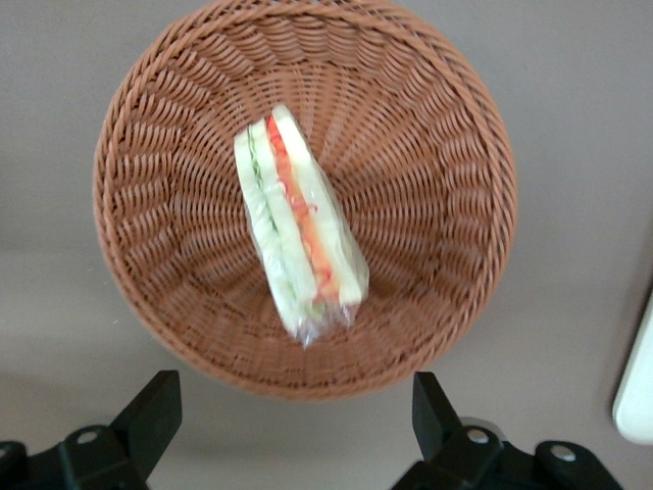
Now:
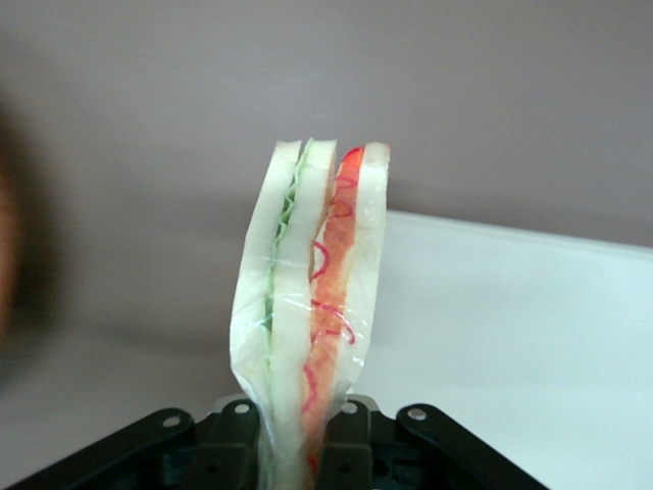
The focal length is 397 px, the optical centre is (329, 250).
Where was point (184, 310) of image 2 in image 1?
[568, 267]
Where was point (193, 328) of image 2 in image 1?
[572, 281]
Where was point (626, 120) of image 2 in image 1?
out of view
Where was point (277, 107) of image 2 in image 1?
out of view
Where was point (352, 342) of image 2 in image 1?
moved
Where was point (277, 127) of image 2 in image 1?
out of view
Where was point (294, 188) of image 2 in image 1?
moved
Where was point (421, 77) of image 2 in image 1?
out of view
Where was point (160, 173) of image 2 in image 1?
[569, 149]
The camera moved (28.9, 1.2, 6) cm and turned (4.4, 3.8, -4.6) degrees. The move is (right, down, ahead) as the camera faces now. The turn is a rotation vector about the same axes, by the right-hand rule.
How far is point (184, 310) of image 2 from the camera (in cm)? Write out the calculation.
Same point in image 1: (568, 267)
Lens distortion: small
Without the rotation = (568, 267) rotated by (-4.4, -3.8, 4.6) degrees = (532, 314)
Shift in x = 532 − 184 = 348 px
Pixels from centre = 532 − 329 = 203 px
Depth = (focal length × move right − pixels from centre × move ahead) ÷ shift = (397 × 28.9 − 203 × 6) ÷ 348 = (11473.3 − 1218) ÷ 348 = 10255.3 ÷ 348 = 29.5 cm
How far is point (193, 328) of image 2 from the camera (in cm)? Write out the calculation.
Same point in image 1: (572, 281)
Lens distortion: small
Without the rotation = (572, 281) rotated by (-4.4, -3.8, 4.6) degrees = (535, 328)
Shift in x = 535 − 193 = 342 px
Pixels from centre = 535 − 329 = 206 px
Depth = (focal length × move right − pixels from centre × move ahead) ÷ shift = (397 × 28.9 − 206 × 6) ÷ 342 = (11473.3 − 1236) ÷ 342 = 10237.3 ÷ 342 = 29.9 cm
